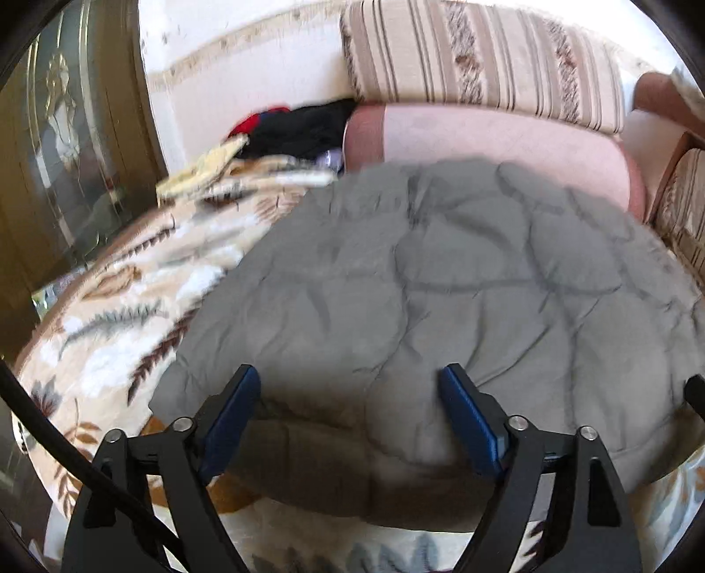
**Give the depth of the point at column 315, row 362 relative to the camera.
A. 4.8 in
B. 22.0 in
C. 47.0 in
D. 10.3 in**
A

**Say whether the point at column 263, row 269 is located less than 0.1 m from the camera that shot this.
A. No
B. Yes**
A

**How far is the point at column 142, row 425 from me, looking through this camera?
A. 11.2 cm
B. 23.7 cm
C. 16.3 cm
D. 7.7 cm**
C

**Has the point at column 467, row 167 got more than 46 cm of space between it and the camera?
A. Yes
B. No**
B

